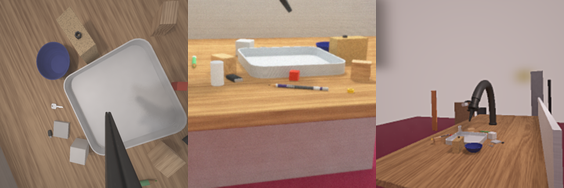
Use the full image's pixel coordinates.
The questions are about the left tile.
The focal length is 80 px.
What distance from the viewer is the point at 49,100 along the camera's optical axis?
292 millimetres

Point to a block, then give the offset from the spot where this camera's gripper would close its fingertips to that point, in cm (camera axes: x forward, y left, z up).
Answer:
(79,151), offset (12.0, 5.9, -13.3)

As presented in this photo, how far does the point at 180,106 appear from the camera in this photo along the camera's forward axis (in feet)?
0.64

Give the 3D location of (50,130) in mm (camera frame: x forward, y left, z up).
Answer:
(291, 154, -130)

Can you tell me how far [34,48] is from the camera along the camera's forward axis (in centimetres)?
29.0

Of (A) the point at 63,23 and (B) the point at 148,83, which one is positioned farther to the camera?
(B) the point at 148,83

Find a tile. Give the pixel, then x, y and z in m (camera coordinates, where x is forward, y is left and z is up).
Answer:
(61, 129), at (0.279, 0.109, -0.119)

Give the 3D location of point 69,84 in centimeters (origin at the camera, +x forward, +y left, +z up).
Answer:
(27.1, 8.0, 3.0)

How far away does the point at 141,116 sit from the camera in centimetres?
23.8

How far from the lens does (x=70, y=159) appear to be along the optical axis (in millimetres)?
238

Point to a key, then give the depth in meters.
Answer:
[55,106], 0.285 meters

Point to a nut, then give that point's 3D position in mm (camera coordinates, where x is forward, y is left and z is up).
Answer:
(77, 33), at (184, 37, 134)

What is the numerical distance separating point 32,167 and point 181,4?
0.70 metres

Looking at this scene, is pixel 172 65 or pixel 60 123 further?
pixel 60 123

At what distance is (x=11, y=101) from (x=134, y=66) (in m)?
0.45

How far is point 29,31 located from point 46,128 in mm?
347

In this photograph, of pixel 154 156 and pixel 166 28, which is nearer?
pixel 166 28

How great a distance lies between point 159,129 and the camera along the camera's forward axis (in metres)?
0.23

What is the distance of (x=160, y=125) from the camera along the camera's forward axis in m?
0.23

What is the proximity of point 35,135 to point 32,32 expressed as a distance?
37.1 centimetres

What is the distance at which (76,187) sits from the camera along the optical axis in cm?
29.2

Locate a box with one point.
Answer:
[82,43]

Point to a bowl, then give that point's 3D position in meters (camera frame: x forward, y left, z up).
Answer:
(53,60), at (0.276, 0.136, 0.110)
